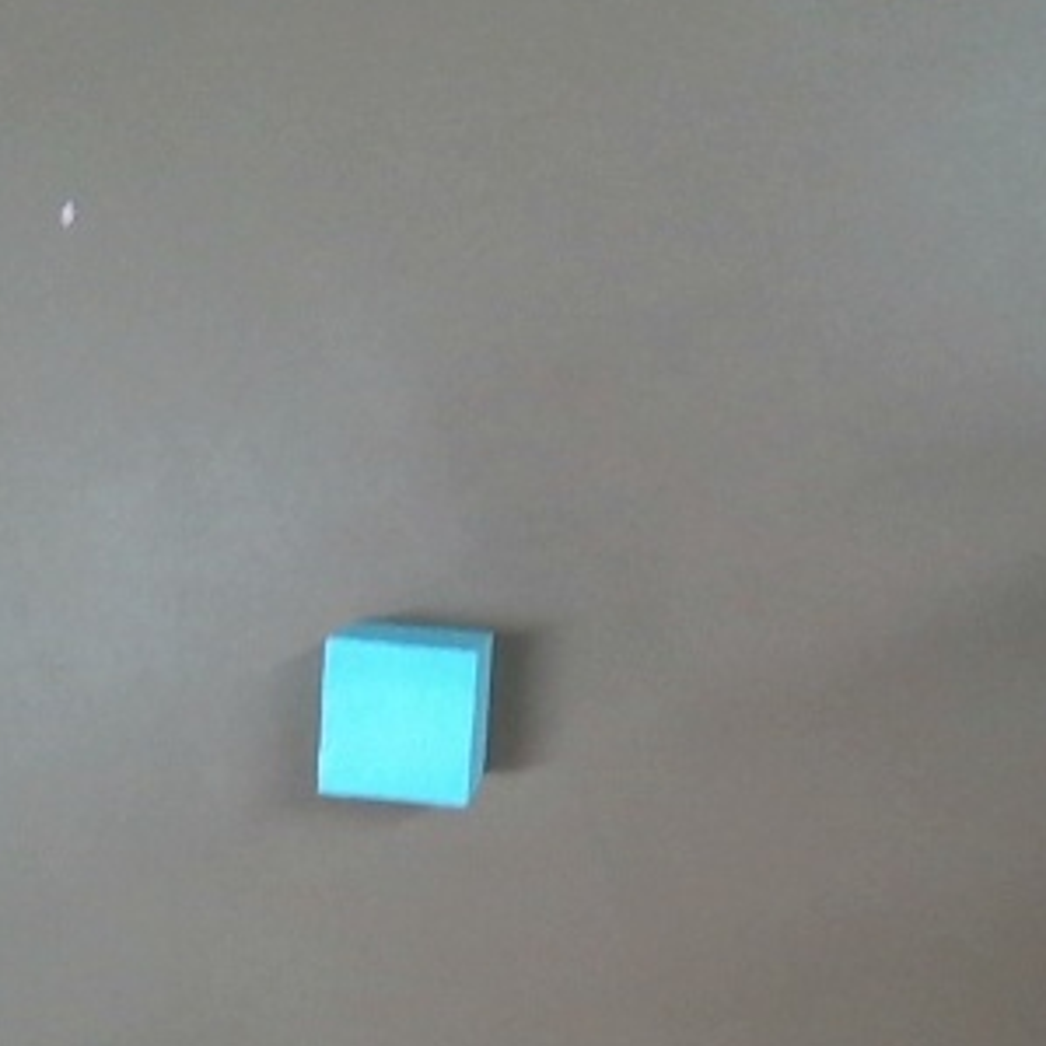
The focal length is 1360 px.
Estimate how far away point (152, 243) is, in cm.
55.1
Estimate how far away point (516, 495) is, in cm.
56.3
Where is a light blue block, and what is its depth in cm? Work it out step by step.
Location: (400, 683)
Opposite edges: (398, 803), (410, 629)
Size in the image = √((410 - 398)² + (803 - 629)²) = 174 px
Real size ≈ 6.8 cm
Depth = focal length × real size / size in the image = 1360 × 6.8 / 174 = 53.1 cm
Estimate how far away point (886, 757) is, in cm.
57.6
